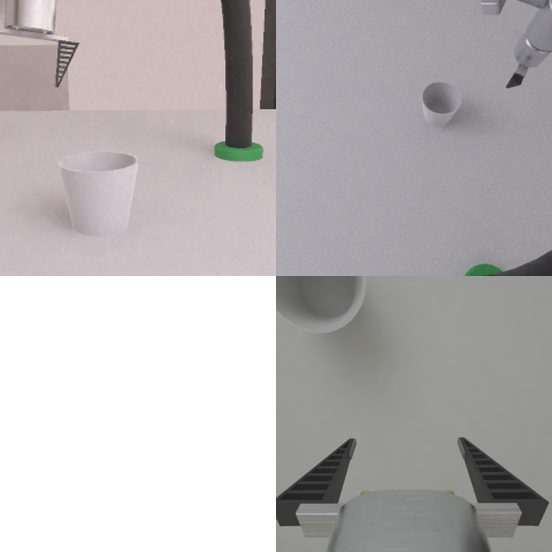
**Say whether the spot at column 336, row 435 is located less than 70 cm from the camera that shot this. True or false?**
True.

**How far is the spot at column 448, row 482 to the spot at column 403, row 295, in cm? Just the number.**
30.1

**Camera distance of the spot at column 529, row 544, in cm? Just the number.**
48.3

**Pick the nearer of the spot at column 448, row 482 and the spot at column 282, row 397.**
spot at column 282, row 397

**Distance from the spot at column 550, row 387 to the spot at column 483, row 335, in cm? Just the number.**
14.3

